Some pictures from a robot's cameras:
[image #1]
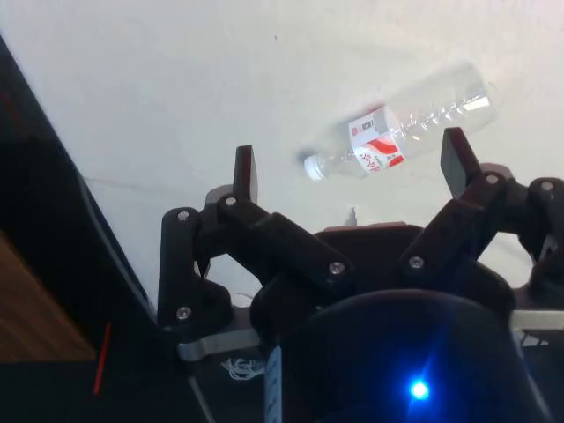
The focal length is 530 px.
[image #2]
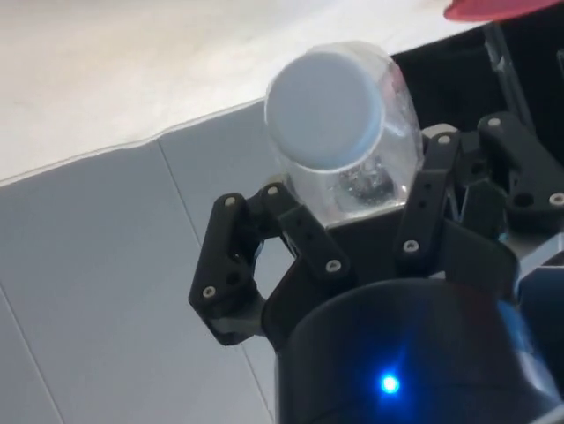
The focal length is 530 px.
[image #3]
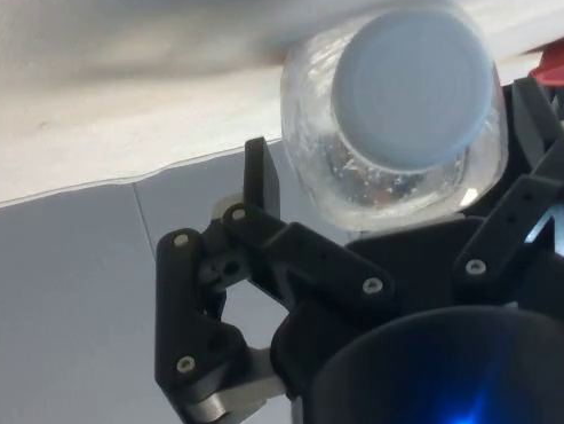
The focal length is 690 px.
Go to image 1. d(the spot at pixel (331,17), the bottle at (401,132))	0.144 m
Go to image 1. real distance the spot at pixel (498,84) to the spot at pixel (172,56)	0.370 m
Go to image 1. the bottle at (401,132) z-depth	0.600 m
